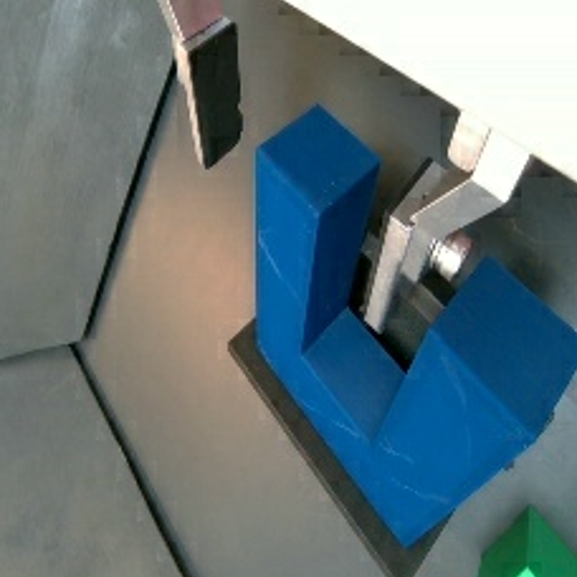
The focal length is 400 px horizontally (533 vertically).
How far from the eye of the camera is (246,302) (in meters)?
0.253

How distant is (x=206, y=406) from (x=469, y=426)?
0.658 ft

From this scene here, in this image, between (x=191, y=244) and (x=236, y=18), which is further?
(x=191, y=244)

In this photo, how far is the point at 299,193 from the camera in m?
0.124

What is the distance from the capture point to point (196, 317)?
0.277 meters

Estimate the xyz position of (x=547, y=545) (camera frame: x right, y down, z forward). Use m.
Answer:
(0.101, 0.075, 0.156)

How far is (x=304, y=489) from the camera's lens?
23.2 centimetres

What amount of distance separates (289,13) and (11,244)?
0.255 m

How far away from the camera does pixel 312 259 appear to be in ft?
0.436

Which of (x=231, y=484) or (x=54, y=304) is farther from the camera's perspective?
(x=54, y=304)

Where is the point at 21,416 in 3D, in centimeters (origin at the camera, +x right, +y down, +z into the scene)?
(-23.1, 8.3, 32.7)

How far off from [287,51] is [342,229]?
0.134 m

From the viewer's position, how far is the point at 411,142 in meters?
0.198

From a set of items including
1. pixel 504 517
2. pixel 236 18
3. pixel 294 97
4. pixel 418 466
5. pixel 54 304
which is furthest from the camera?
pixel 54 304

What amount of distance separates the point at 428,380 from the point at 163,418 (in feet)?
0.776

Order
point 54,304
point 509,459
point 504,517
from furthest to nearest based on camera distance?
1. point 54,304
2. point 504,517
3. point 509,459

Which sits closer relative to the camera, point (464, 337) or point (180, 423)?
point (464, 337)

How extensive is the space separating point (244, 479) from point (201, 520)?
0.050 m

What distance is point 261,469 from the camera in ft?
0.816

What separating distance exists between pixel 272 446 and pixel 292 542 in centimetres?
4.5

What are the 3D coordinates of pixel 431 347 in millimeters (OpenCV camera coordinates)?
(38, 12, 105)

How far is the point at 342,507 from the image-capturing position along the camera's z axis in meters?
0.179

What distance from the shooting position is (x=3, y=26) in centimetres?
25.9
